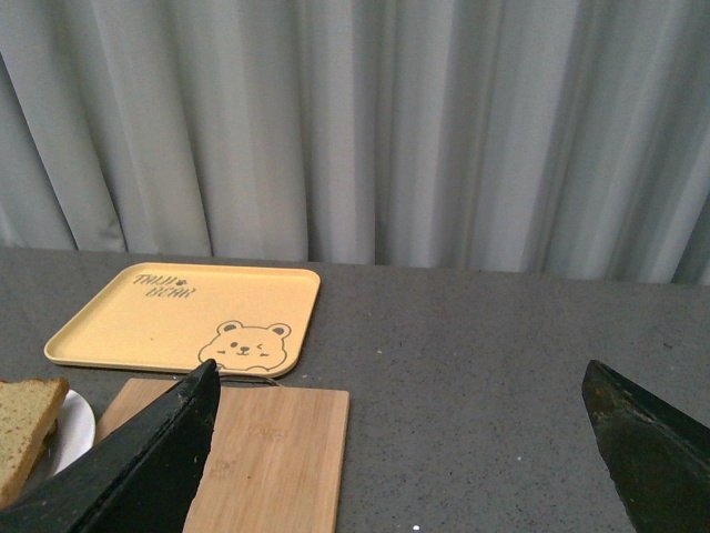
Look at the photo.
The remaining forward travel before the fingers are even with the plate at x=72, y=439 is 19.0 centimeters.
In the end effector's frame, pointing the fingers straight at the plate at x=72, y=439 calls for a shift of 26.4 centimeters left and 25.9 centimeters down.
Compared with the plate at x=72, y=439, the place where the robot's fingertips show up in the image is higher.
